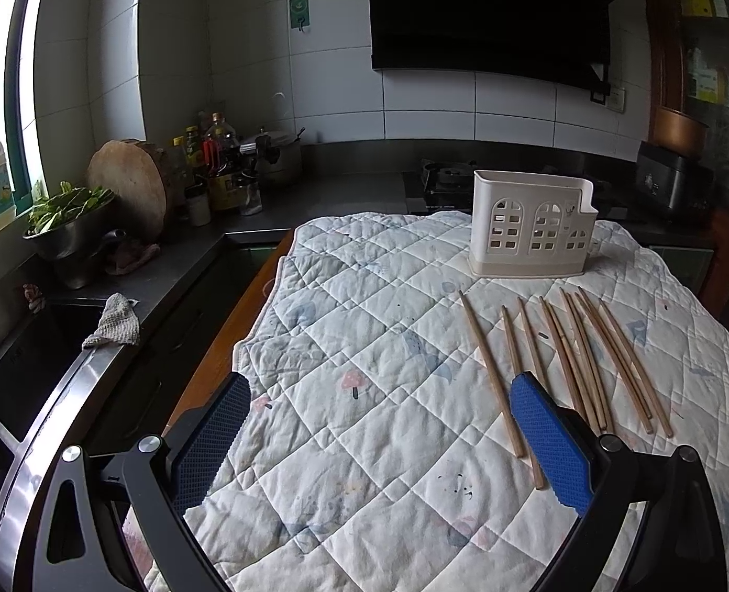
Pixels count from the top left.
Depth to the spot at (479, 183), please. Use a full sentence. From where the picture was taken, the spot at (479, 183) is about 38.9 centimeters away.
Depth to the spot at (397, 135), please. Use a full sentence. From where the picture was taken, the spot at (397, 135) is about 106.7 centimeters away.
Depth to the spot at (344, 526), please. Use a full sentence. From where the picture was taken, the spot at (344, 526) is about 19.0 centimeters away.
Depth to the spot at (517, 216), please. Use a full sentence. From where the picture was taken, the spot at (517, 216) is about 39.0 centimeters away.
